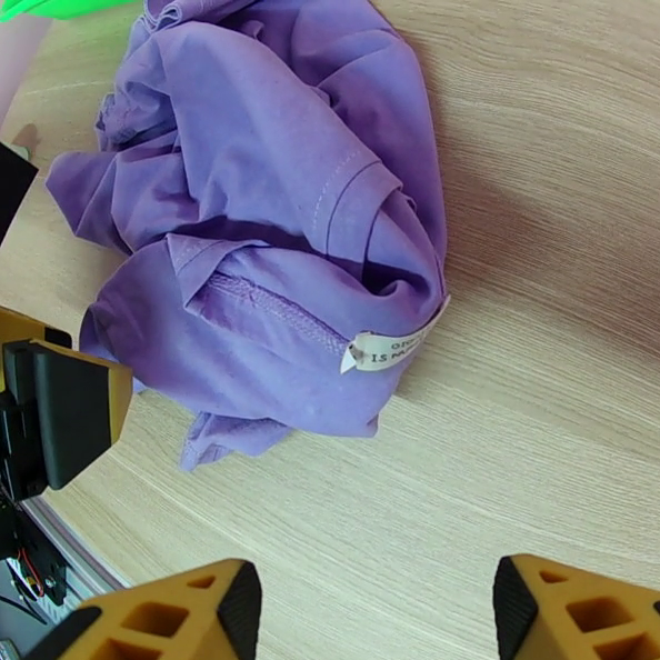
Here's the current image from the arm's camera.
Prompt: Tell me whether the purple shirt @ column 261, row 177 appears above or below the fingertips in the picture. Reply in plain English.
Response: In the picture, the purple shirt @ column 261, row 177 is above the fingertips.

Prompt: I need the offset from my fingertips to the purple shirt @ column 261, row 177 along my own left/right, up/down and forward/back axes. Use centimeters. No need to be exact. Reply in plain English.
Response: 5 cm left, 6 cm up and 15 cm forward to reach the purple shirt.

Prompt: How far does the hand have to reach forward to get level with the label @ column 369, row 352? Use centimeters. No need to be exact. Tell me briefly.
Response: Close to 9 cm.

